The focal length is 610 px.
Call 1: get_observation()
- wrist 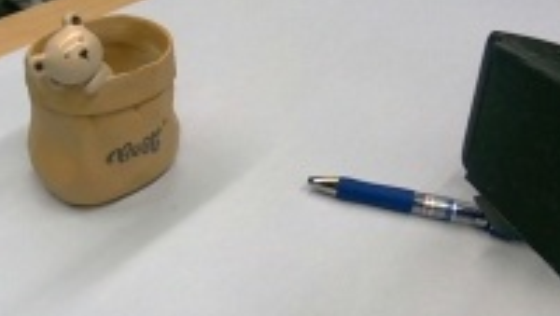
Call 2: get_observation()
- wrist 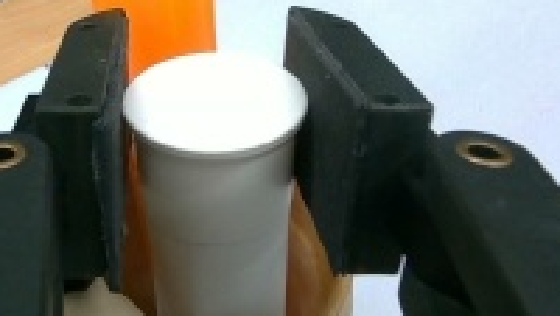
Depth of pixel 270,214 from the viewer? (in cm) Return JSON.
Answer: {"value_cm": 8.7}
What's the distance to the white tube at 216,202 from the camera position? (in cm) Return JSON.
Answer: {"value_cm": 8.1}
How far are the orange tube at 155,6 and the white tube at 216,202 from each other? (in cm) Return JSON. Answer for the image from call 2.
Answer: {"value_cm": 3.2}
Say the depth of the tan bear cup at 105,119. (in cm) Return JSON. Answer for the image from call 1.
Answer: {"value_cm": 28.8}
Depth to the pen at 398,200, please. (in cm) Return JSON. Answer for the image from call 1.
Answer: {"value_cm": 33.5}
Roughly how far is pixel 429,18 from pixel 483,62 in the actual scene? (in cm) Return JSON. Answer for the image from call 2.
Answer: {"value_cm": 3.9}
